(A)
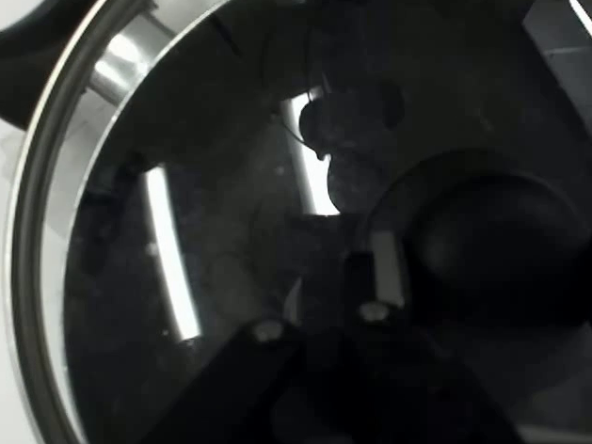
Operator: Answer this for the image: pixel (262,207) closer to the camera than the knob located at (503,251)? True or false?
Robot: false
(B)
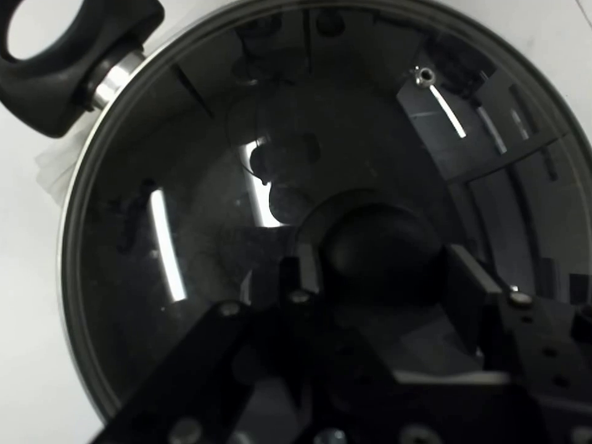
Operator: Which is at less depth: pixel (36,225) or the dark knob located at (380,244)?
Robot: the dark knob located at (380,244)
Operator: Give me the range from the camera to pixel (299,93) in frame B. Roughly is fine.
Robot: 202mm
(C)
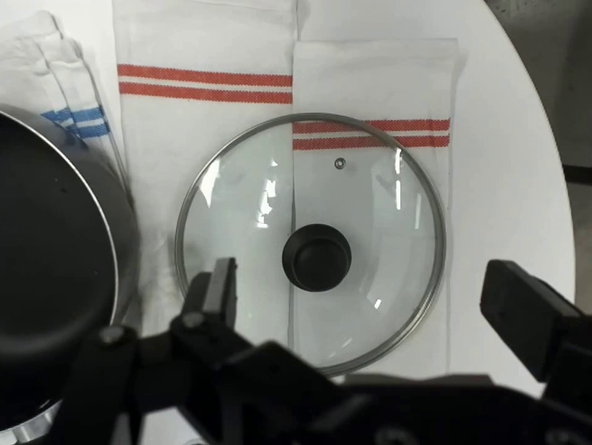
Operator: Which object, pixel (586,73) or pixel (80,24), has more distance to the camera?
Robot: pixel (586,73)
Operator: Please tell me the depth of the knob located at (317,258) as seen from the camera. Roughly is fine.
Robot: 379mm
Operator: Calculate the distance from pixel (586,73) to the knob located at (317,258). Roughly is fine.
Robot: 1204mm
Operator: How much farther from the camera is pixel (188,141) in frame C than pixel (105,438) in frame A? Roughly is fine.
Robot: 197mm
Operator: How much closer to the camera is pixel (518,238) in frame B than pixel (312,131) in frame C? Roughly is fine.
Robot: 199mm
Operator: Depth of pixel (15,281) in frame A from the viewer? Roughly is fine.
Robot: 197mm
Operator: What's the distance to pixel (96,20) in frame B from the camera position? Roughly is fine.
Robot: 189mm
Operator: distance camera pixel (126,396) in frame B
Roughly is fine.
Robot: 189mm
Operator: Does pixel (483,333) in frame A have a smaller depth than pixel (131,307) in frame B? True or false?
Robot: true
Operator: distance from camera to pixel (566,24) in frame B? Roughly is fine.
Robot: 326mm
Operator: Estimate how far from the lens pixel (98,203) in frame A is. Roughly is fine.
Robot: 196mm
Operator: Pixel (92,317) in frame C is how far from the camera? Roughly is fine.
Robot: 405mm
